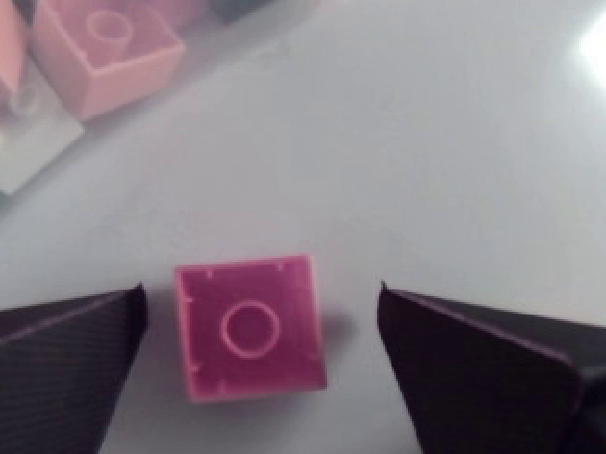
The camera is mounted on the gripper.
[request] Width of the red brick at (251, 324) please.
[reply] 0.032m
